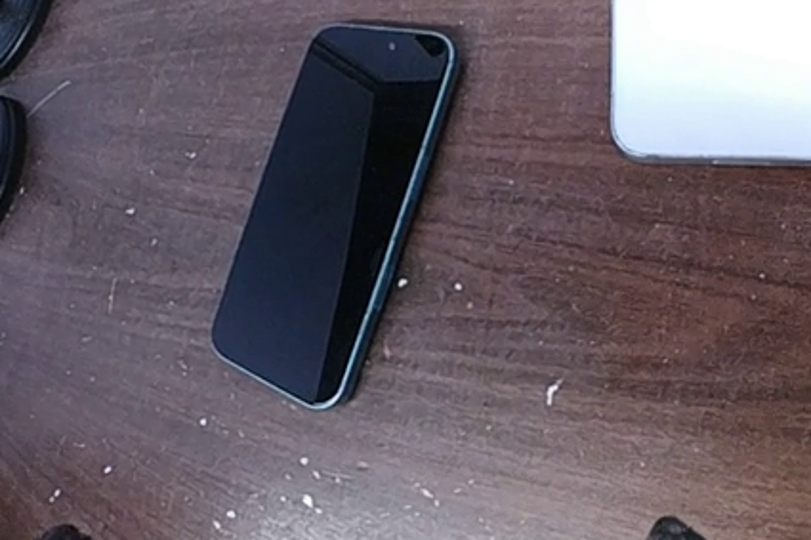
Suppose the white phone at 781,65 is pushed on its left side, camera view. Does it slide toward the dark teal-rimmed phone at 336,208?
No
An arm moving in from the image's right side grabs the first object it reaches horizontally. Which is it, the white phone at 781,65 or the dark teal-rimmed phone at 336,208?
The white phone
